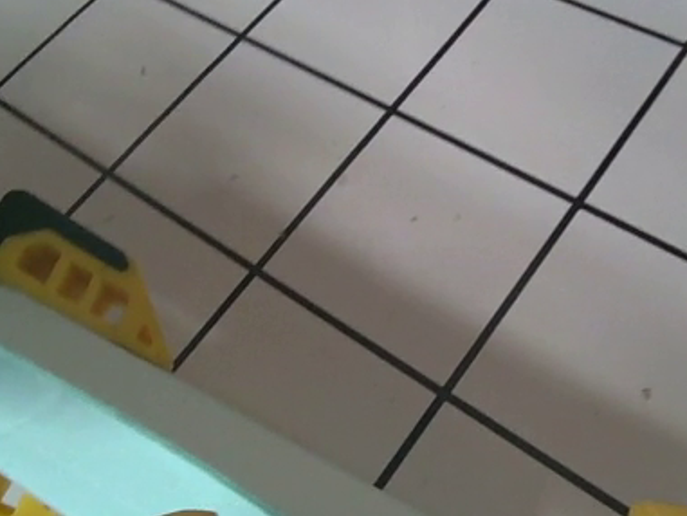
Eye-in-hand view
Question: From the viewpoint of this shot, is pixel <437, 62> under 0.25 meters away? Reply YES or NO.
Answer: NO.

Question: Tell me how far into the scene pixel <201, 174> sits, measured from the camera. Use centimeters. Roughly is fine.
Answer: Approx. 35 centimeters.

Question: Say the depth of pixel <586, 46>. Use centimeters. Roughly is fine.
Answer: Approx. 33 centimeters.

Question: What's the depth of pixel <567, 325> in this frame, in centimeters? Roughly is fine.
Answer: Approx. 27 centimeters.

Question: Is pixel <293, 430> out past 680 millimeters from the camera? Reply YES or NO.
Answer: NO.

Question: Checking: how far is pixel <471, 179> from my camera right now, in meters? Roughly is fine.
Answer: Approx. 0.31 meters.

